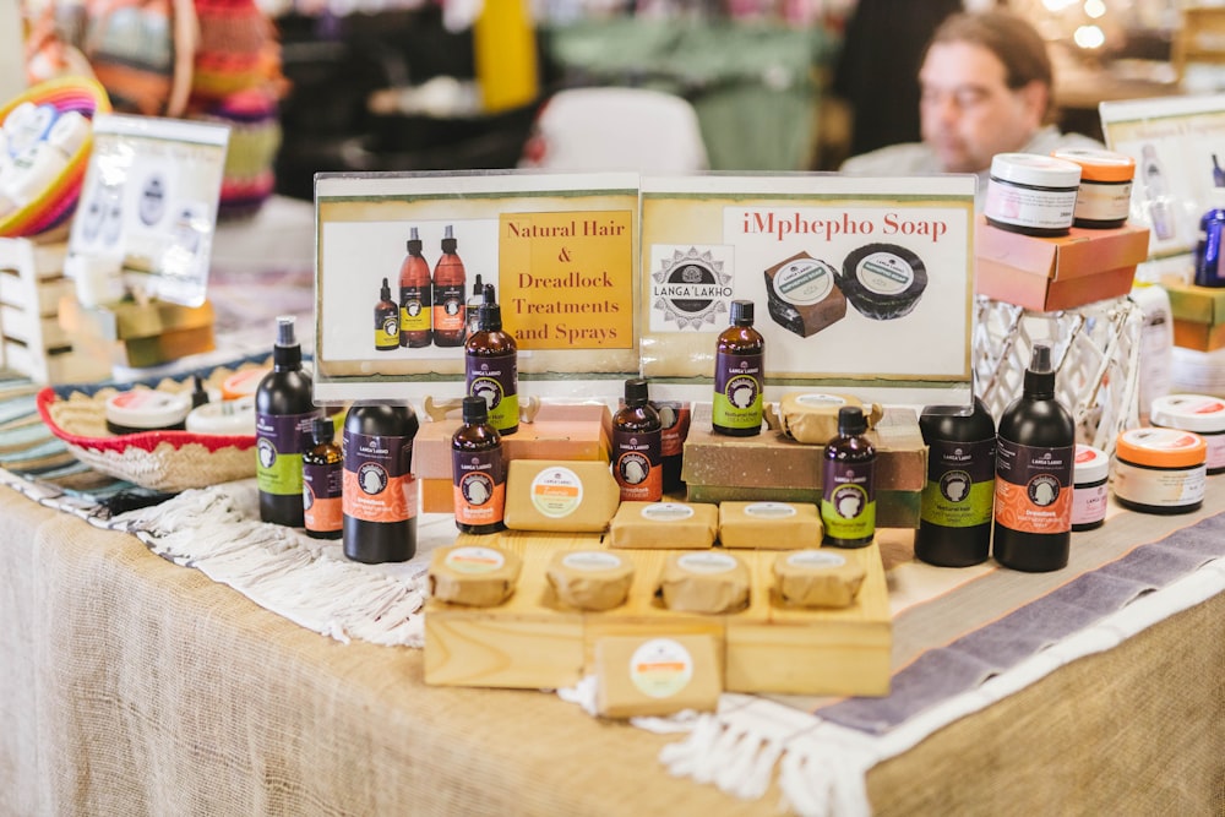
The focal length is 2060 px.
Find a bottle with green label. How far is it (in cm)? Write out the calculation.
Location: (282, 430)
Opposite edges: (279, 523), (287, 315)
Apparent size = √((287 − 279)² + (523 − 315)²) = 208 px
Real size ≈ 19.4 cm
Depth = focal length × real size ÷ apparent size = 2060 × 19.4 ÷ 208 = 192.1 cm
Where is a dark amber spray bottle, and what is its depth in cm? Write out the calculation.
Location: (494, 366)
Opposite edges: (485, 284), (504, 435)
Apparent size = √((504 − 485)² + (435 − 284)²) = 152 px
Real size ≈ 13.6 cm
Depth = focal length × real size ÷ apparent size = 2060 × 13.6 ÷ 152 = 184.3 cm
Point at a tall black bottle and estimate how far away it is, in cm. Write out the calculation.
Location: (1035, 473)
Opposite edges: (1030, 571), (1038, 343)
Apparent size = √((1038 − 1030)² + (571 − 343)²) = 228 px
Real size ≈ 19.7 cm
Depth = focal length × real size ÷ apparent size = 2060 × 19.7 ÷ 228 = 178.0 cm
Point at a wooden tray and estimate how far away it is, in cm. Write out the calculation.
Location: (741, 635)
Opposite edges: (425, 620), (892, 635)
Apparent size = √((892 − 425)² + (635 − 620)²) = 467 px
Real size ≈ 36.8 cm
Depth = focal length × real size ÷ apparent size = 2060 × 36.8 ÷ 467 = 162.3 cm
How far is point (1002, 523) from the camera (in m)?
1.812
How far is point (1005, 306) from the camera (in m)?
2.000
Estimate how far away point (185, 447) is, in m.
1.986
